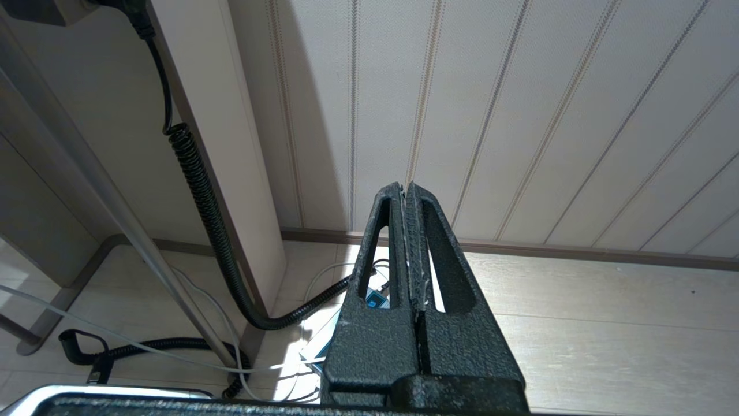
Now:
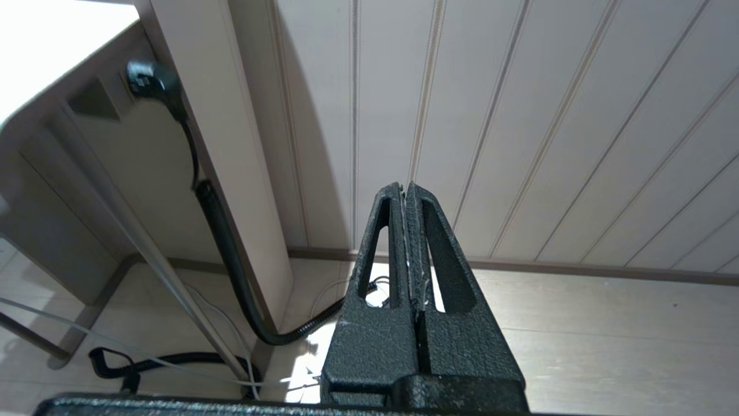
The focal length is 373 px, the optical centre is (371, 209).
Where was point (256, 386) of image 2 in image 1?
[244, 373]
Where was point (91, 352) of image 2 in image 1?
[61, 334]
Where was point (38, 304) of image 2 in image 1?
[13, 284]
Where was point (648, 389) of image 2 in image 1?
[668, 380]
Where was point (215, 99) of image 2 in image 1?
[195, 34]
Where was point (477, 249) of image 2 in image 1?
[482, 232]
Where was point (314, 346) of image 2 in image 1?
[308, 332]
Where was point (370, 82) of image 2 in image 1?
[372, 34]
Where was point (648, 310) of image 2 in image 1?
[664, 297]
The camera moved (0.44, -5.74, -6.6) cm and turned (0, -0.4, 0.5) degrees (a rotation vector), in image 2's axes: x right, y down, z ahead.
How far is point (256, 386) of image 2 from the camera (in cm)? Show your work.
In image 1: (244, 373)
Lens distortion: small
Corrected for the turn = (244, 373) rotated by (0, 0.4, -0.5) degrees = (248, 374)
Disparity in y = 374 - 386 = -12 px
Pixels from centre = 374 - 209 = 165 px
Depth = (focal length * move down - pixels from centre * move ahead) / disparity = (373 * (-5.74) - 165 * (-6.6)) / (-12) = (-2141.02 - (-1089)) / (-12) = -1052.02 / (-12) = 87.7 cm
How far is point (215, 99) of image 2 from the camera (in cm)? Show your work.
In image 1: (195, 34)
Lens distortion: small
Corrected for the turn = (195, 34) rotated by (0, 0.4, -0.5) degrees = (197, 36)
Disparity in y = 36 - 99 = -63 px
Pixels from centre = 36 - 209 = -173 px
Depth = (focal length * move down - pixels from centre * move ahead) / disparity = (373 * (-5.74) - (-173) * (-6.6)) / (-63) = (-2141.02 - 1141.8) / (-63) = -3282.82 / (-63) = 52.1 cm
